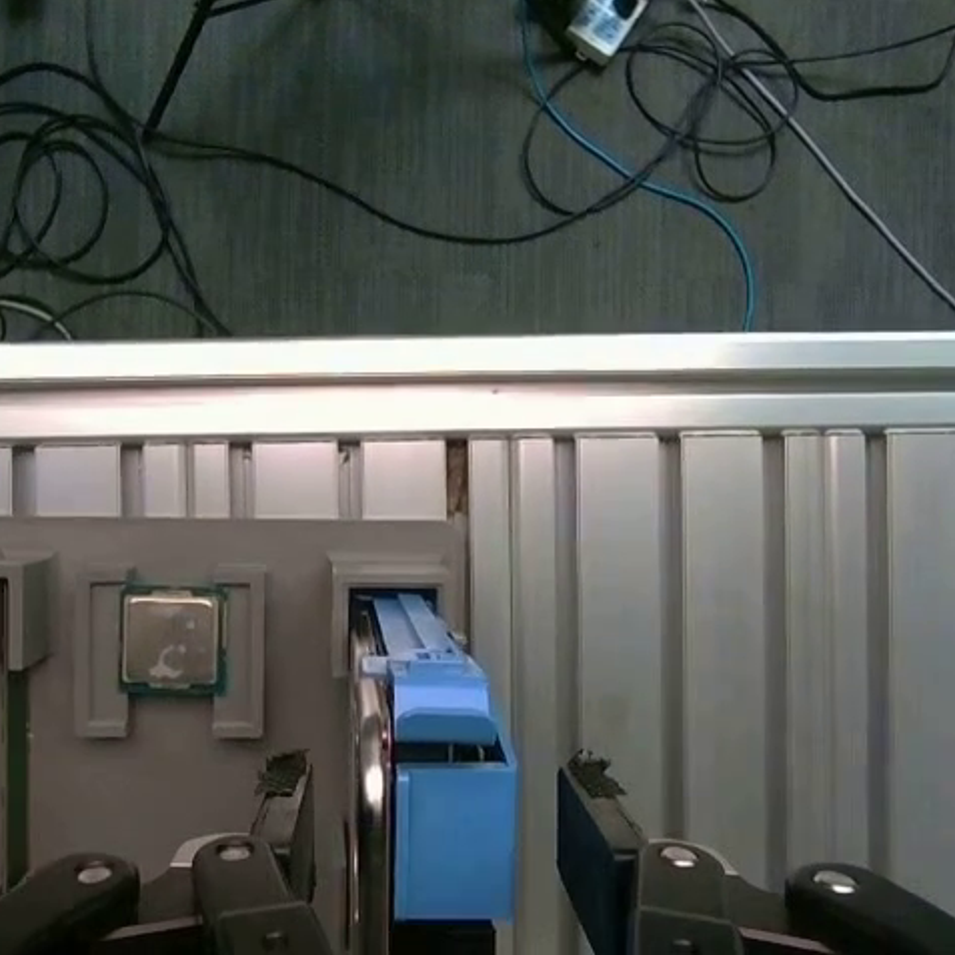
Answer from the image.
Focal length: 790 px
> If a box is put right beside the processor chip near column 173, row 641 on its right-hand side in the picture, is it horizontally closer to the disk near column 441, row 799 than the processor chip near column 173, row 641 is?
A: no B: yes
B
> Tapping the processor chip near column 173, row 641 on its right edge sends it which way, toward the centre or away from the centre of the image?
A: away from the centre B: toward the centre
A
